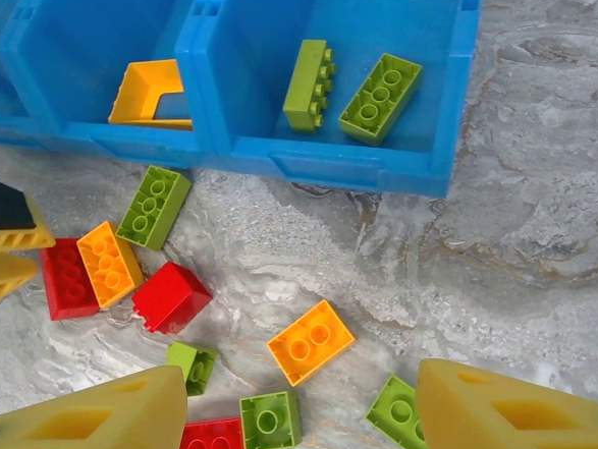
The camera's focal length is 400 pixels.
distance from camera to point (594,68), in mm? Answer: 281 mm
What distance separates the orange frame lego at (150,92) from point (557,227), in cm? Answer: 34.6 cm
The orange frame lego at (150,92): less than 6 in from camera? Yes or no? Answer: no
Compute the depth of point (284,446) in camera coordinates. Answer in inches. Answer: 9.0 in
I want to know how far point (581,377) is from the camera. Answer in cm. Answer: 22.3 cm
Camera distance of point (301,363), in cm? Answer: 24.8 cm
